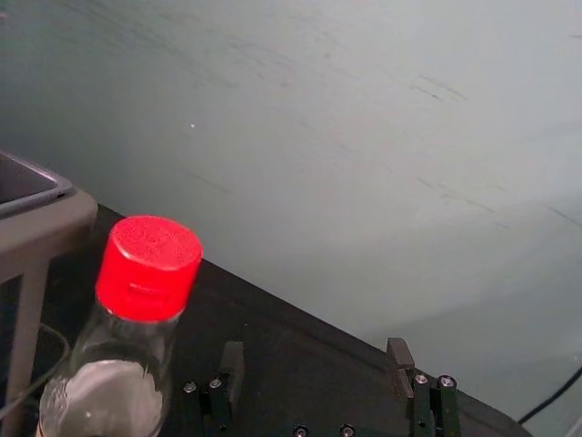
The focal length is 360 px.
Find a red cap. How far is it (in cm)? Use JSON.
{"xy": [152, 257], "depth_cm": 10.4}
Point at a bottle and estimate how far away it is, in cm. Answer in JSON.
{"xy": [110, 391], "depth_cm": 12.2}
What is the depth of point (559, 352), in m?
0.654
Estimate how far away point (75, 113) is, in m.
0.703
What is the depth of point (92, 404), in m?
0.123
